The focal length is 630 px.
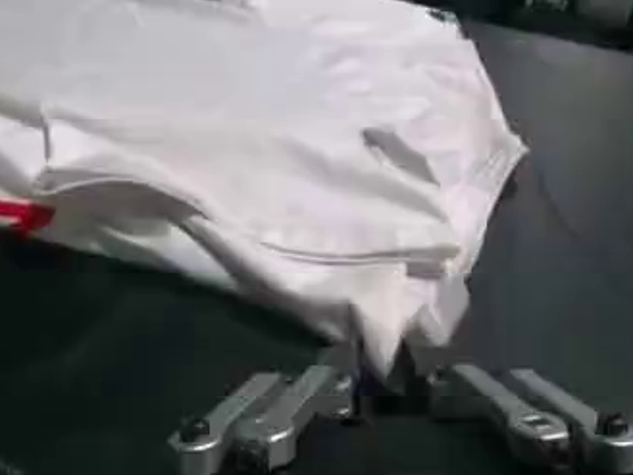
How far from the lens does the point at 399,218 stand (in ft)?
0.941

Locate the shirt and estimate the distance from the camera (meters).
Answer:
[233,112], 0.361 meters

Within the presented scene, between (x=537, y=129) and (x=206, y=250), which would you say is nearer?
(x=206, y=250)

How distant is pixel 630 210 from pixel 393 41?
9.40 inches

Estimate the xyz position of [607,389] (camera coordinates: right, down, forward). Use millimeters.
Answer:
(109, 57, 232)

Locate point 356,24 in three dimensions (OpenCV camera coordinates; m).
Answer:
(0.034, -0.180, 0.519)

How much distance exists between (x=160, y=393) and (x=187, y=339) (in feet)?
0.083

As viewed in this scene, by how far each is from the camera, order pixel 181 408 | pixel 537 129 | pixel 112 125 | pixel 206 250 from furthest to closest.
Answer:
pixel 537 129 → pixel 112 125 → pixel 206 250 → pixel 181 408

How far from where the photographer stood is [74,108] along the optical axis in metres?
0.345

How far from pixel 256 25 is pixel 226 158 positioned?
0.217 m

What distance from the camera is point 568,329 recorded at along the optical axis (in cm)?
25.6

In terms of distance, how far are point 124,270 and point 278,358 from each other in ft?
0.258

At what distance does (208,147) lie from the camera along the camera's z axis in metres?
0.322

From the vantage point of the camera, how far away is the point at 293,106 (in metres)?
0.378

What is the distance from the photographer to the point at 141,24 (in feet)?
1.543

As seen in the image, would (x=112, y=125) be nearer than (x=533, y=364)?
No

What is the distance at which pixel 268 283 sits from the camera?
24.5 cm

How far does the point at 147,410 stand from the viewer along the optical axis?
0.689ft
